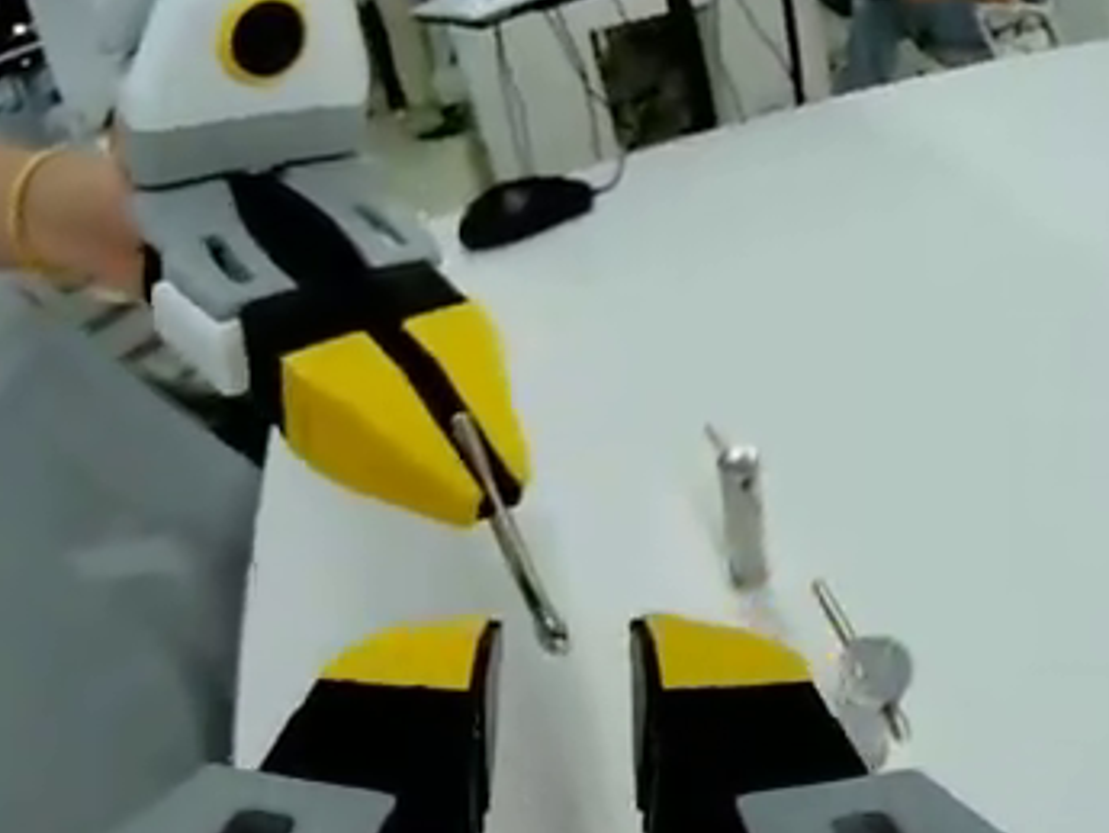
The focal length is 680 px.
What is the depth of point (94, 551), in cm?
24.8
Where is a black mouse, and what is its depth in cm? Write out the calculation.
Location: (522, 207)
Edge pixels: (460, 228), (589, 185)
Size in pixels = √((589 - 460)² + (228 - 185)²) = 136 px
Actual size ≈ 10.5 cm
Distance = focal length · actual size / size in pixels = 680 · 10.5 / 136 = 52.5 cm
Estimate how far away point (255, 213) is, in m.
0.19
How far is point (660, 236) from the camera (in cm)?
46.9
